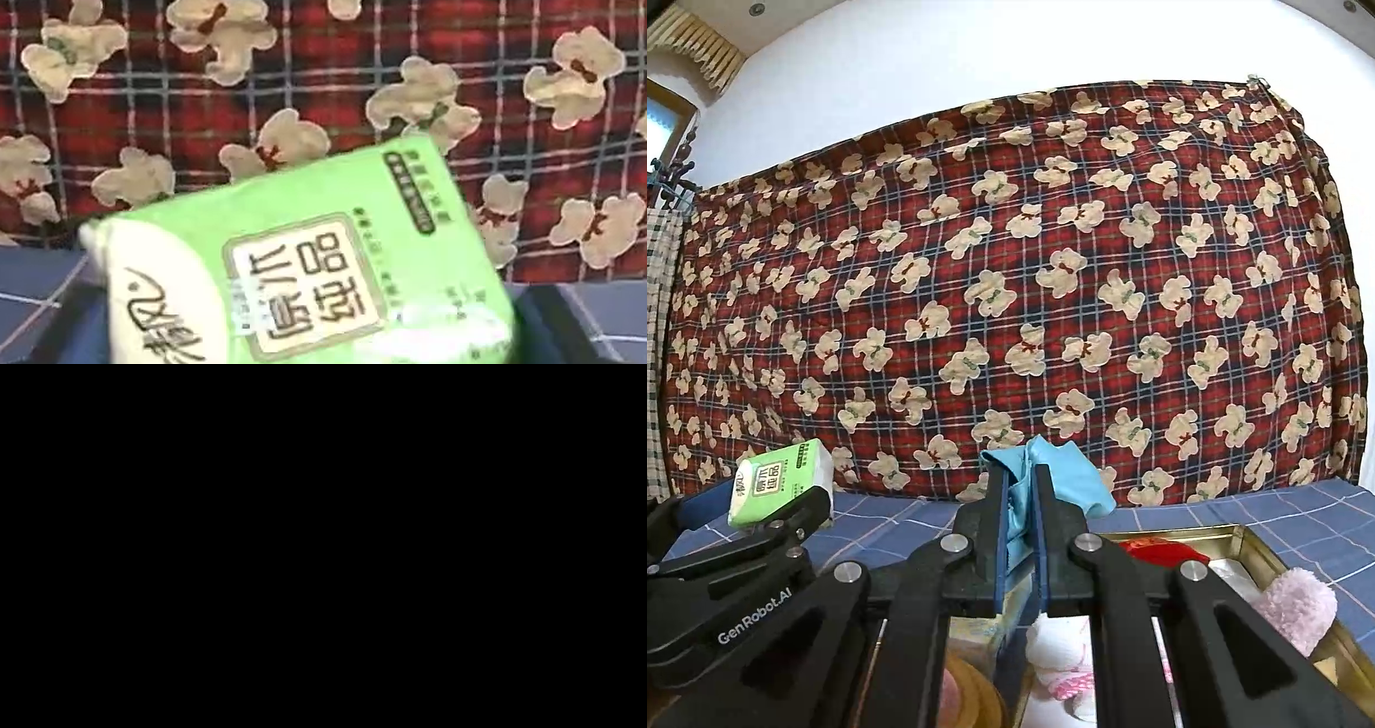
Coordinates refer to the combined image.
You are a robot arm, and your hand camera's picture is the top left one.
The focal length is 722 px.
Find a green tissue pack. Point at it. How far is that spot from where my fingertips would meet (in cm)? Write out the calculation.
Where the fingertips would meet: at (313, 300), depth ~ 13.1 cm
Green tissue pack: at (300, 318), depth ~ 11.0 cm
Forward = object depth - fingertip depth = 11.0 - 13.1 = -2.1 cm
Right of the fingertips ~ -0.2 cm
Down from the fingertips ~ -0.2 cm
Distance = sqrt(forward**2 + right**2 + down**2) = sqrt((-2.1)**2 + (-0.2)**2 + (-0.2)**2) = 2.1 cm
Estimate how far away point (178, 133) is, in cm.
48.8
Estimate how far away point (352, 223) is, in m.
0.121
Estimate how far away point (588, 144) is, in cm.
49.7
